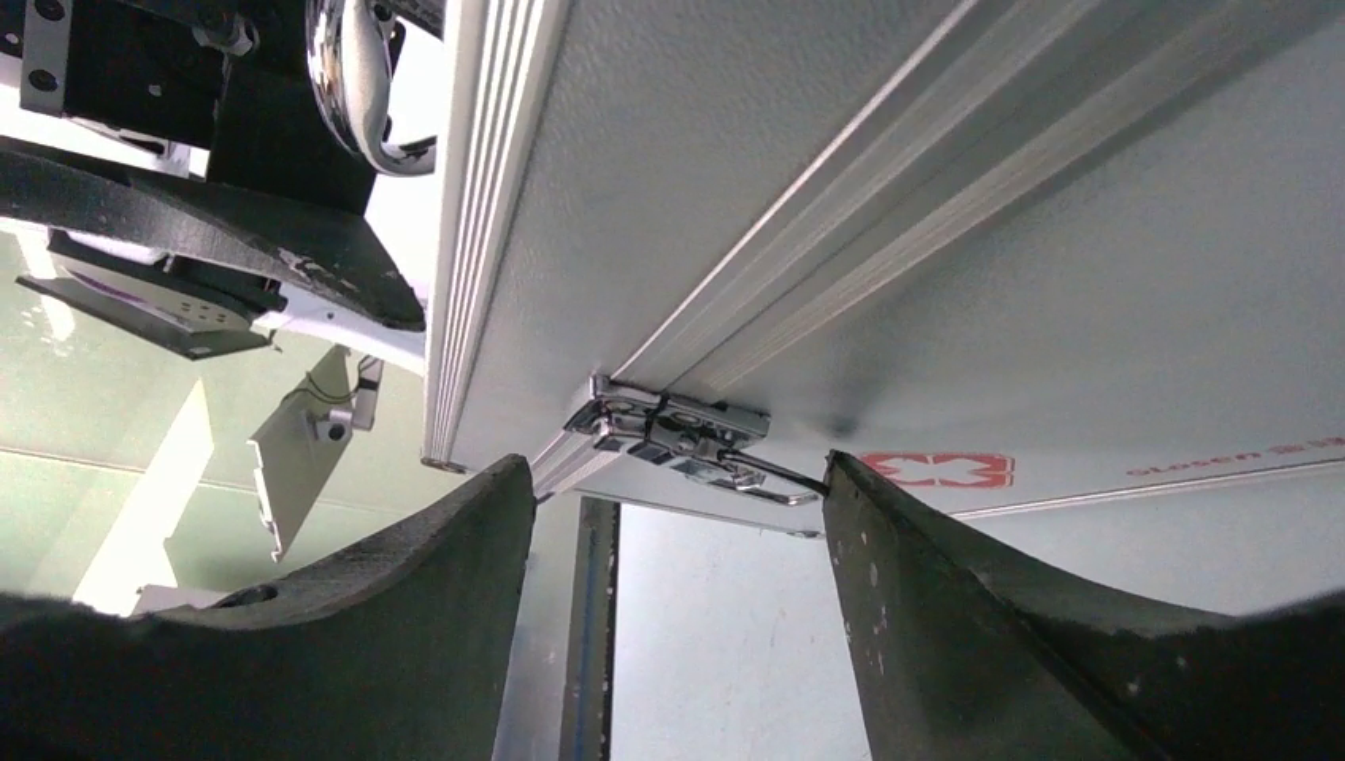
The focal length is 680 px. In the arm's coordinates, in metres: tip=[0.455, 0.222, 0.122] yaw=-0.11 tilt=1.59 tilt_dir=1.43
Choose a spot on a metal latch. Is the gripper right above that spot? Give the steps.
Metal latch: at (684, 435)
Spot straight below the gripper: (717, 472)
Gap right in the image ≈ 0.010 m (as if seen from straight overhead; perspective puts the point's pixel left of the landing spot)
Gap up in the image ≈ 0.000 m
Image right, in the arm's axes = (cos(yaw), sin(yaw)) = (cos(-0.11), sin(-0.11)) = (0.994, -0.110)
Image up, in the arm's axes = (-sin(yaw), cos(yaw)) = (0.110, 0.994)
Move = gap right · image right + gap up · image up = 0.010 · (0.994, -0.110) + 0.000 · (0.110, 0.994) = (0.010, -0.001) m
Target = tip + move = (0.455, 0.222) + (0.010, -0.001) = (0.465, 0.221) m
Distance to move = √(0.010² + (-0.001)²) = 0.010 m
Lined up (within 0.02 m)? 0.010 < 0.02, so yes
